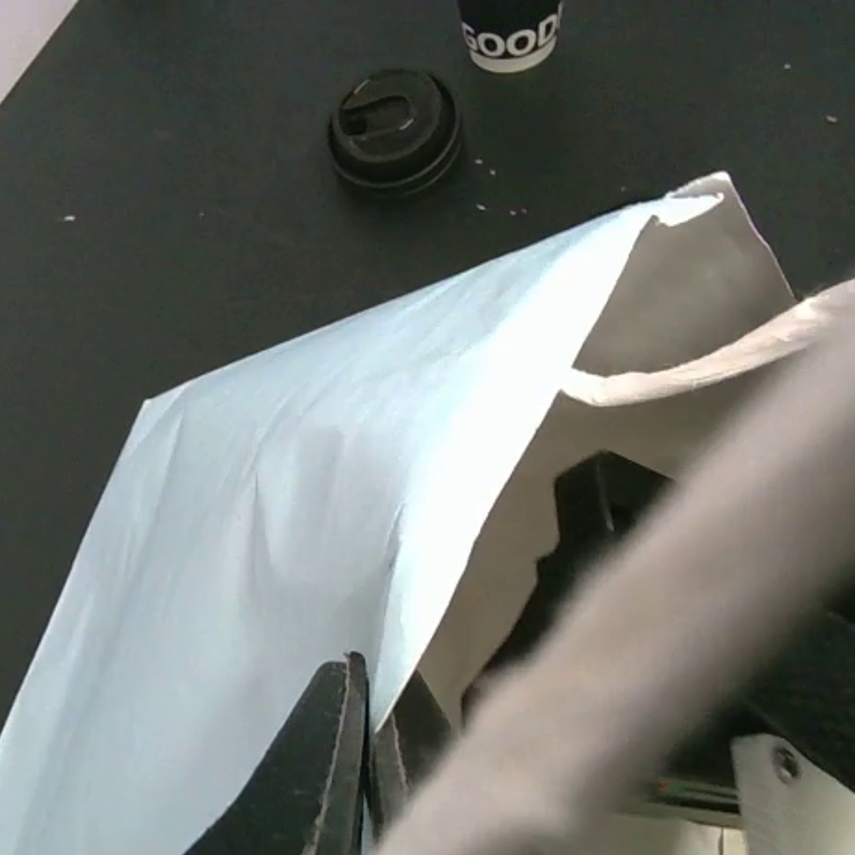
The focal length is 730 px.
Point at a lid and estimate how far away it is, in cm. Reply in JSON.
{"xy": [395, 125], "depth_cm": 45.2}
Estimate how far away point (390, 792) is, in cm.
6.3
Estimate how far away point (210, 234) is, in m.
0.505
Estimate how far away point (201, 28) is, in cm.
62.5
